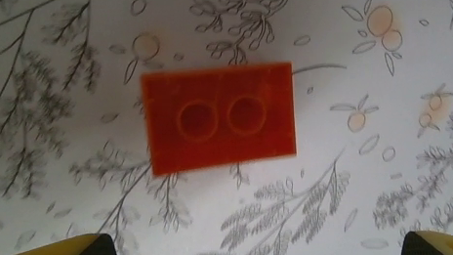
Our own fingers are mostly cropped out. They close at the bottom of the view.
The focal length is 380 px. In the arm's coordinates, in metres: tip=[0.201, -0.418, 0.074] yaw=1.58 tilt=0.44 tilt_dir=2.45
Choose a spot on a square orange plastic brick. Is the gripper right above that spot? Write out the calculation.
Square orange plastic brick: at (219, 115)
Where the gripper would land: (214, 184)
Error right in the picture ≈ -0.003 m
Error up in the picture ≈ 0.029 m
Picture right, in the arm's axes = (cos(yaw), sin(yaw)) = (cos(1.58), sin(1.58)) = (-0.009, 1.000)
Picture up, in the arm's axes = (-sin(yaw), cos(yaw)) = (-1.000, -0.009)
Move = error right · picture right + error up · picture up = -0.003 · (-0.009, 1.000) + 0.029 · (-1.000, -0.009) = (-0.029, -0.003) m
Goal = tip + move = (0.201, -0.418) + (-0.029, -0.003) = (0.172, -0.421) m
Distance to move = √((-0.029)² + (-0.003)²) = 0.029 m
Lined up (within 0.02 m)? 0.029 ≥ 0.02, so no
